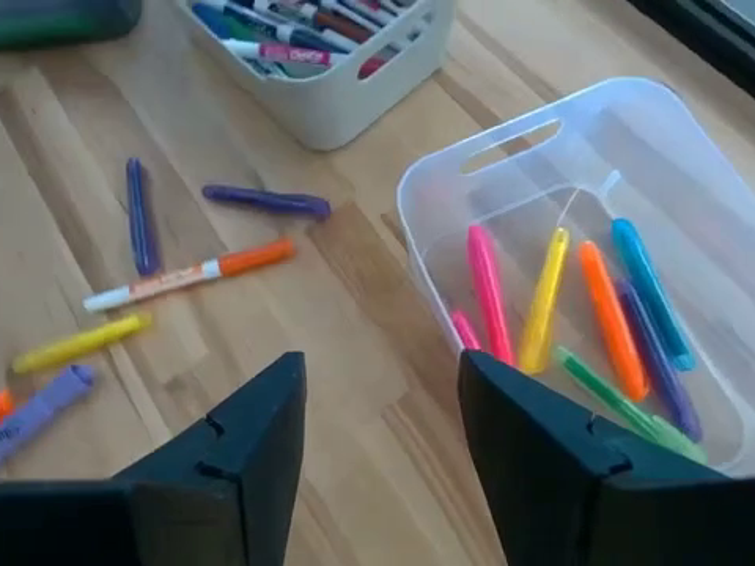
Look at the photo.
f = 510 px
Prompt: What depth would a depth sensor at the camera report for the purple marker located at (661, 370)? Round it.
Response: 27 cm

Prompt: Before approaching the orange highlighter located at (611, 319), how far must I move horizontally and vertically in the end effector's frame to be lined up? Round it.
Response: Right: 13 cm, down: 6 cm

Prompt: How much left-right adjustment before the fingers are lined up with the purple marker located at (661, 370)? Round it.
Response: Right: 16 cm

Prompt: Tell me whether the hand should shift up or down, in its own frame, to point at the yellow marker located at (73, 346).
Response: Down

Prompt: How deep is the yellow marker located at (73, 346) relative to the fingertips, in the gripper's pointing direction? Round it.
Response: 18 cm

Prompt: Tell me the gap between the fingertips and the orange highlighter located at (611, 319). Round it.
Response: 21 cm

